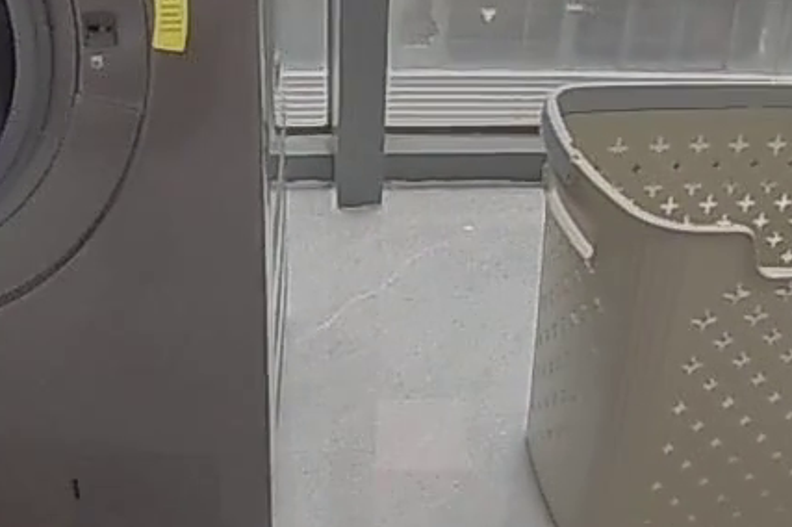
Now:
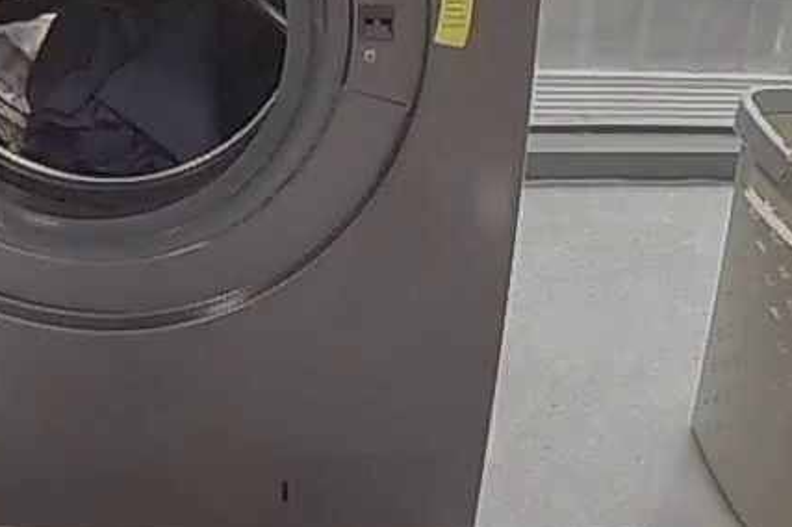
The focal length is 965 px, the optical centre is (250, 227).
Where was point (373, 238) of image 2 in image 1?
[123, 240]
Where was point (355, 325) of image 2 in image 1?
[119, 326]
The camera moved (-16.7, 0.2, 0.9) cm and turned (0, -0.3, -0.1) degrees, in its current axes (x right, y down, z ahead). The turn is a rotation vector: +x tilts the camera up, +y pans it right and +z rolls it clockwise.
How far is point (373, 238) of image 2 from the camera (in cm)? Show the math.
Same point in image 1: (123, 240)
Lens distortion: small
Without the rotation = (123, 240) rotated by (0, 0.3, 0.1) degrees = (128, 240)
Disparity in x = 128 - 373 = -245 px
Pixels from centre = 128 - 250 = -122 px
Depth = (focal length * move right - pixels from centre * move ahead) / disparity = (965 * (-16.7) - (-122) * 0.9) / (-245) = (-16115.5 - (-109.8)) / (-245) = -16005.7 / (-245) = 65.3 cm
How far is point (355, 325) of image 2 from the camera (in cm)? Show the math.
Same point in image 1: (119, 326)
Lens distortion: small
Without the rotation = (119, 326) rotated by (0, 0.3, 0.1) degrees = (124, 326)
Disparity in x = 124 - 355 = -231 px
Pixels from centre = 124 - 250 = -126 px
Depth = (focal length * move right - pixels from centre * move ahead) / disparity = (965 * (-16.7) - (-126) * 0.9) / (-231) = (-16115.5 - (-113.4)) / (-231) = -16002.1 / (-231) = 69.3 cm
